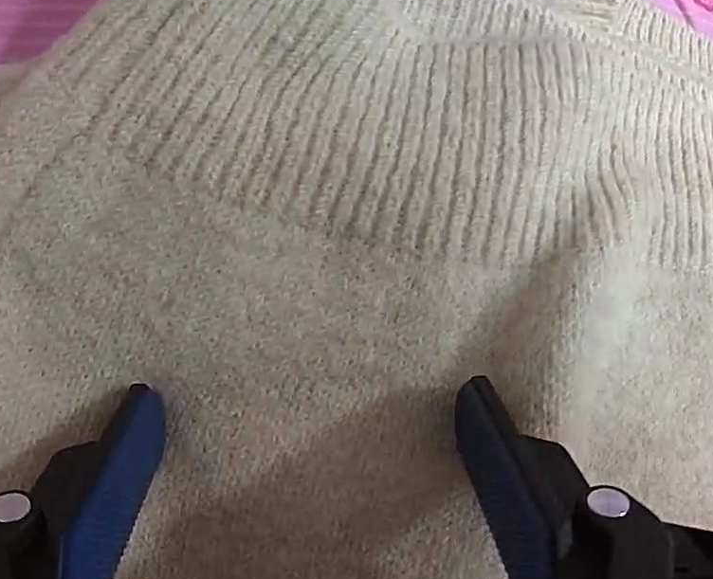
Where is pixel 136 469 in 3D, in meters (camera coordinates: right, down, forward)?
(-0.039, 0.033, 0.096)

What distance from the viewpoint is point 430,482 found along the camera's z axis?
4.67 inches

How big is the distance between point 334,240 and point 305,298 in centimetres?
1.5

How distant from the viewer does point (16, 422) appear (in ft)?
0.33

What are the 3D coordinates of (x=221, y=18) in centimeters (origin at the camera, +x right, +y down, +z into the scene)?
(-3.2, -6.6, 12.9)

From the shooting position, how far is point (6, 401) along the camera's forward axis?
0.10m

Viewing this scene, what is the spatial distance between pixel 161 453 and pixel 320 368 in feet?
0.12

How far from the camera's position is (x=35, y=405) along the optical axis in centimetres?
10.3

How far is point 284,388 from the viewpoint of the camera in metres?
0.12

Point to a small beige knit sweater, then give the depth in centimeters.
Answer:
(403, 285), 12.9 centimeters

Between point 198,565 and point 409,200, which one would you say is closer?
point 198,565

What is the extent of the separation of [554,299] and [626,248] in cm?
2.9

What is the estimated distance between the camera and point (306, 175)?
12.9cm

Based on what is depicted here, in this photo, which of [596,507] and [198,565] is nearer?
[596,507]

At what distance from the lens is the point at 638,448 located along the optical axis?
0.13 m

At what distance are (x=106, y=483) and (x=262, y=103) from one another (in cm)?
8.9

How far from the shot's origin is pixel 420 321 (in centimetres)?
12.9
